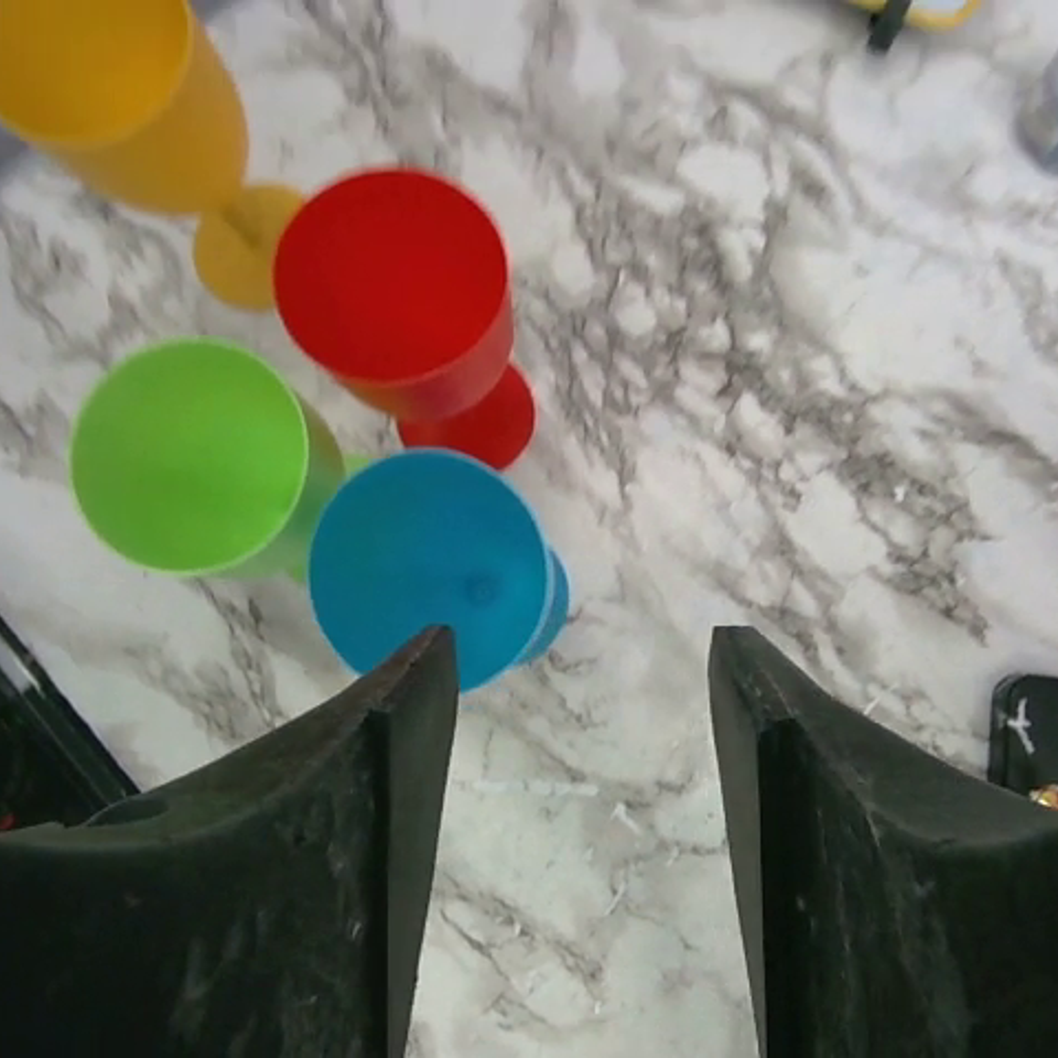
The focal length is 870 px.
Operator: For my lab report, what is the width of the green cup near (206, 468) in millimeters? A rough figure will do. Reply in plain English.
Robot: To grasp the green cup near (206, 468), the gripper must open about 88 millimeters.
Operator: distance from camera to the red cup near (391, 263) in millimeters? A rough figure will do. Reply in plain English.
Robot: The red cup near (391, 263) lies at roughly 344 millimeters from the camera.
Operator: Please estimate how far the red cup near (391, 263) lies from the green cup near (206, 468). Report lengths in millimeters. A rough figure will do. Reply in plain English.
Robot: The segment joining the red cup near (391, 263) and the green cup near (206, 468) has a length of 112 millimeters.
